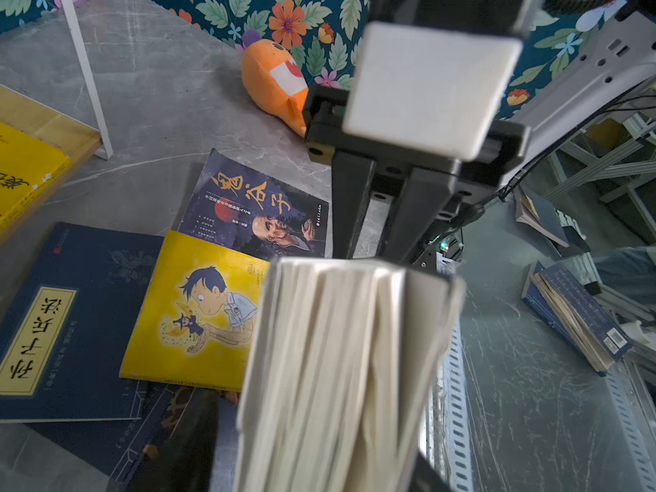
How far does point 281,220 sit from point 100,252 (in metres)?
0.233

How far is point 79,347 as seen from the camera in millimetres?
225

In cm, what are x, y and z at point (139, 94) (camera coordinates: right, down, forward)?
(-32.1, -24.1, 42.8)

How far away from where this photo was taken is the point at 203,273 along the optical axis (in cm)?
29.7

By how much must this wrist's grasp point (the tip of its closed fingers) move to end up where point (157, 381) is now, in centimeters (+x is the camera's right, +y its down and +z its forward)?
(-14.7, 6.8, 14.5)

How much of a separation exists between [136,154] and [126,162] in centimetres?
2.0

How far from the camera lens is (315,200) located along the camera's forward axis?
464 mm

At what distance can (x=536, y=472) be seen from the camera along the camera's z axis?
0.431 meters

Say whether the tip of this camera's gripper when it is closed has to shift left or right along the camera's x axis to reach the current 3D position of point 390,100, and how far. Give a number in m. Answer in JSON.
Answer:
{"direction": "right", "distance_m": 0.027}

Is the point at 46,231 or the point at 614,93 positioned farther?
the point at 614,93

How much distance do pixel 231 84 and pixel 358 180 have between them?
1.771 ft

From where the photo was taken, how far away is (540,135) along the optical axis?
371 millimetres

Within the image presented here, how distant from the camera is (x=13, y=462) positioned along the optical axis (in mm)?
193

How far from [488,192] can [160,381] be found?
0.292m

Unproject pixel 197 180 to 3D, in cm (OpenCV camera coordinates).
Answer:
(-20.3, -9.5, 40.1)

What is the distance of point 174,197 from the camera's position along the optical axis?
372mm

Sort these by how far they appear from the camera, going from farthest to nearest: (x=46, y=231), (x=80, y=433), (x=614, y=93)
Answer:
(x=614, y=93) → (x=46, y=231) → (x=80, y=433)

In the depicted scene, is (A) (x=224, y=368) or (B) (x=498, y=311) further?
(B) (x=498, y=311)

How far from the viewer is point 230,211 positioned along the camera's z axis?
38.3 centimetres

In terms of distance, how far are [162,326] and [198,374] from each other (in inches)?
2.20

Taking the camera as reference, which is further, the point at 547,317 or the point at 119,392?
the point at 547,317

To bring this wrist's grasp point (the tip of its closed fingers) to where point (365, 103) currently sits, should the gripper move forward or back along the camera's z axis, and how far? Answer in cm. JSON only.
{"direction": "back", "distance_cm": 2.5}

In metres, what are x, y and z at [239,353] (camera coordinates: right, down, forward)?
(-0.097, 0.108, 0.284)

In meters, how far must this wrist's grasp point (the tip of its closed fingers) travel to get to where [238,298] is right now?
0.237

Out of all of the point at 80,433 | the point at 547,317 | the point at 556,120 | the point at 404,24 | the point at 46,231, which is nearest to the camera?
the point at 404,24

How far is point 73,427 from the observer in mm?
204

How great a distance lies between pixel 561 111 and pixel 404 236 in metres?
0.343
